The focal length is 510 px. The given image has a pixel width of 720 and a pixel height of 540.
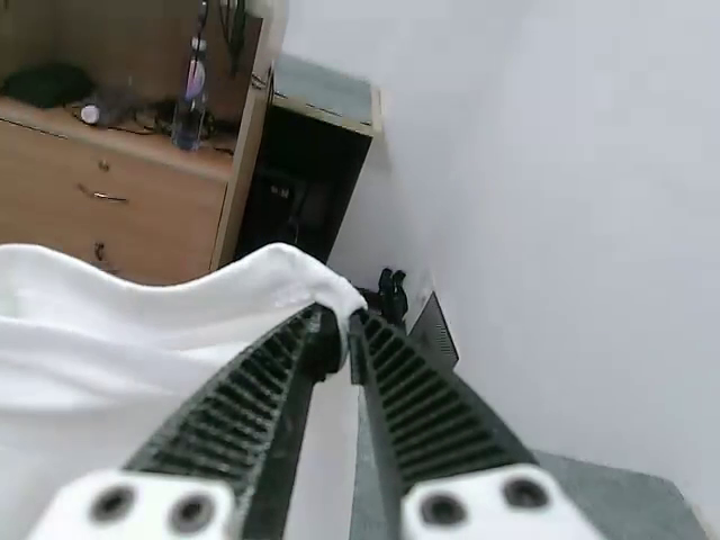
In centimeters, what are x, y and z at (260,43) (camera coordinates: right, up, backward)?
(-20.3, 47.7, -111.3)

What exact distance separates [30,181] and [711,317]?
1236 millimetres

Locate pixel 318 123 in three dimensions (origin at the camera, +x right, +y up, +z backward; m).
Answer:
(-0.092, 0.365, -1.337)

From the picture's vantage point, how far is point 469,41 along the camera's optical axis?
1382 mm

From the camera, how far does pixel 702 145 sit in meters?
0.70

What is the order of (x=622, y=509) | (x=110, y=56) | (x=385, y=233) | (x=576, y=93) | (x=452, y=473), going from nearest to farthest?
1. (x=452, y=473)
2. (x=622, y=509)
3. (x=576, y=93)
4. (x=110, y=56)
5. (x=385, y=233)

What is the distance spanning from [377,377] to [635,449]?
71.1 centimetres

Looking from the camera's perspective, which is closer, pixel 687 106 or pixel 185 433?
pixel 185 433

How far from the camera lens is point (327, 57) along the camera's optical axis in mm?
1420

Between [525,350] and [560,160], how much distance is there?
1.265 feet

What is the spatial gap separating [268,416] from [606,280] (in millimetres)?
829

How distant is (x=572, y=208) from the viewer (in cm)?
95.1

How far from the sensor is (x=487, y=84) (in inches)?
57.02

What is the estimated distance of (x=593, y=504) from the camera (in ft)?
1.60

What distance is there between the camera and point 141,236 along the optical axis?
1162 millimetres

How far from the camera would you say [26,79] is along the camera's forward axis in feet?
3.52

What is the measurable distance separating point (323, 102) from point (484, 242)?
531 millimetres

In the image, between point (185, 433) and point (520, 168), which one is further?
point (520, 168)

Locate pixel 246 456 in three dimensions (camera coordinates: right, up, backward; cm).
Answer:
(-1.8, -3.3, -8.7)

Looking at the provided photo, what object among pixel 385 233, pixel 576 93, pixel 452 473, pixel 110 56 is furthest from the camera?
pixel 385 233

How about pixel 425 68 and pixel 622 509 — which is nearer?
pixel 622 509

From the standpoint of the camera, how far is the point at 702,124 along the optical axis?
0.71m

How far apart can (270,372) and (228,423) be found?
0.02m
